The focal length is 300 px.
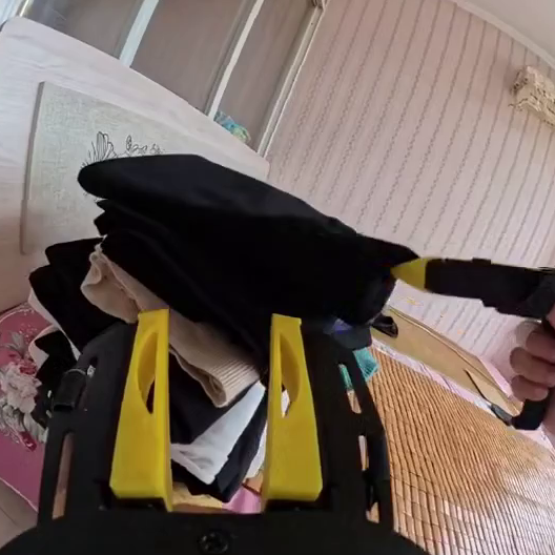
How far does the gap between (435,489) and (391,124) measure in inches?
97.02

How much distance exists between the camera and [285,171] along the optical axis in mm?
2487

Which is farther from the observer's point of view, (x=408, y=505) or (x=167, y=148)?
(x=167, y=148)

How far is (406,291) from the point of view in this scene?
7.870 feet

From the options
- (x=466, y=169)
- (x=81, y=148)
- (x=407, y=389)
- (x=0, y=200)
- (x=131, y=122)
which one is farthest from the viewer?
(x=466, y=169)

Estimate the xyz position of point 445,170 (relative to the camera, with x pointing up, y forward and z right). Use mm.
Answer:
(887, 2196, 1393)

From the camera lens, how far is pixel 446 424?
0.951 m

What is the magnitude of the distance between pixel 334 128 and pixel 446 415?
220.3cm

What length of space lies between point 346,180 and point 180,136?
1.766 meters

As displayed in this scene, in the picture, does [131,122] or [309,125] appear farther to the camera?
[309,125]

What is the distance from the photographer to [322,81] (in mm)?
2260

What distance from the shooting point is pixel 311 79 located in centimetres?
226.9

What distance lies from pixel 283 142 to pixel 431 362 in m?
2.016

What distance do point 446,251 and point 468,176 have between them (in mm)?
662

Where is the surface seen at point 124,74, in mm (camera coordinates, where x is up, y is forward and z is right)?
(509, 565, -343)

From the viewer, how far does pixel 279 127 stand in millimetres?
2417

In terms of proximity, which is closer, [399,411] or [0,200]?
[0,200]

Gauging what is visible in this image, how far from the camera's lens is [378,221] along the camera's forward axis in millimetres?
2392

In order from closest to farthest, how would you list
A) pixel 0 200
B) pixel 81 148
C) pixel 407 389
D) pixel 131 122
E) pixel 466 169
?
pixel 0 200, pixel 81 148, pixel 131 122, pixel 407 389, pixel 466 169

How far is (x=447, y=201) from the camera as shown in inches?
88.10

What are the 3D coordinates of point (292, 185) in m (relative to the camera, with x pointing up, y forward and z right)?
(0.783, 2.493, 0.143)

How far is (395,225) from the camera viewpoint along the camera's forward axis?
2.366 m

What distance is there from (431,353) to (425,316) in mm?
848
